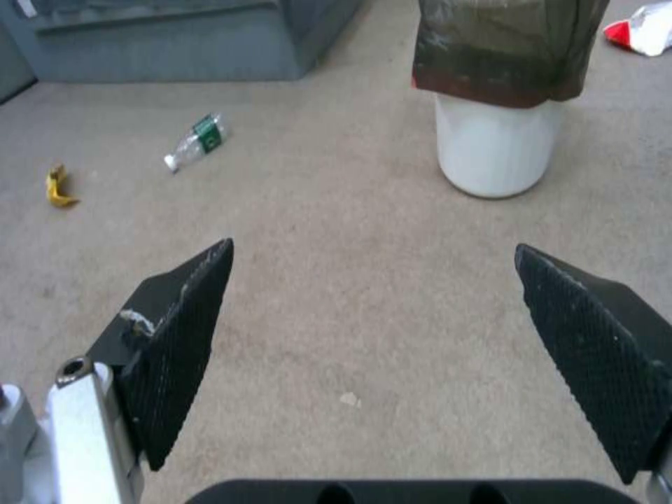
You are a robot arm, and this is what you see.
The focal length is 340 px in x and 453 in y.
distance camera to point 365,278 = 554 millimeters
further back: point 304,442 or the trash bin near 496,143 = the trash bin near 496,143
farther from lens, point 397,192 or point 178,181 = point 178,181
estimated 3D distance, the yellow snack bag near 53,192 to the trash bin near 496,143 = 1040 millimeters
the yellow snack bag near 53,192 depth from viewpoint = 876 millimeters
